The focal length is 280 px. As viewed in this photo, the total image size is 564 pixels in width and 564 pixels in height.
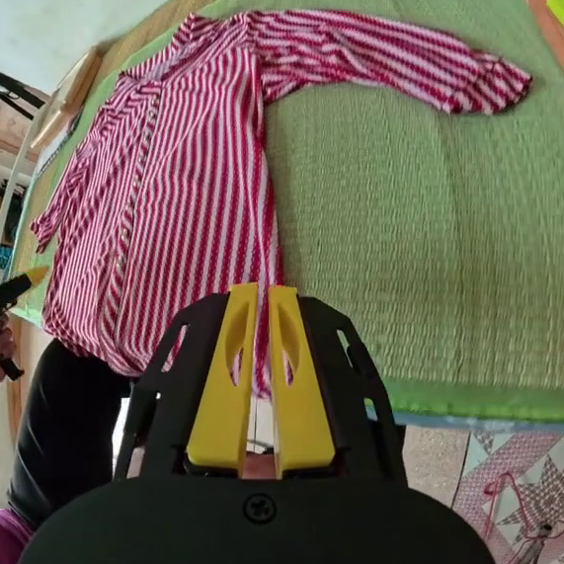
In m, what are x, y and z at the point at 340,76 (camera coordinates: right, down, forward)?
(0.066, -0.222, 0.253)

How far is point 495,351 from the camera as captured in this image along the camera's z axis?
0.530ft

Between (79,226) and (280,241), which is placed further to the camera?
(79,226)

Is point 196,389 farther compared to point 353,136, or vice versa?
point 353,136

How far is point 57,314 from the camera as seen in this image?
0.433 meters

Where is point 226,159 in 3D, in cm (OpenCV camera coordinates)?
(-6.1, -14.0, 29.5)

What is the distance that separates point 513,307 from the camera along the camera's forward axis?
0.160m

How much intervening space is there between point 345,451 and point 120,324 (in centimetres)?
35.9

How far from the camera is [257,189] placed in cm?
26.3

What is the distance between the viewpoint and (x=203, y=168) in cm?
31.1

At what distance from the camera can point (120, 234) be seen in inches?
14.41

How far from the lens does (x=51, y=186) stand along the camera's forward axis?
657mm

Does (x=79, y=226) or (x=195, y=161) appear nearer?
(x=195, y=161)

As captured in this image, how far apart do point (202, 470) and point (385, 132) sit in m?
0.272

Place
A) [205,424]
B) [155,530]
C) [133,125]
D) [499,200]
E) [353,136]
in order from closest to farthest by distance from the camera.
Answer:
[155,530] → [205,424] → [499,200] → [353,136] → [133,125]

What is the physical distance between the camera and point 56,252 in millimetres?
489

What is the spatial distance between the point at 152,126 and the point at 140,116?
2.98 inches

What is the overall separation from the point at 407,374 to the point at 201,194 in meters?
0.280

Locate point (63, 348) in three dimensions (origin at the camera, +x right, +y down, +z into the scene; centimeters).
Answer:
(-42.2, 12.4, 42.5)

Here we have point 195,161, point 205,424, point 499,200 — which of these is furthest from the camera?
point 195,161

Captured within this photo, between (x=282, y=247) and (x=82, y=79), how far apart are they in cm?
105.4

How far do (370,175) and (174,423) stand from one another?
233mm

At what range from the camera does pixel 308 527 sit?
39mm
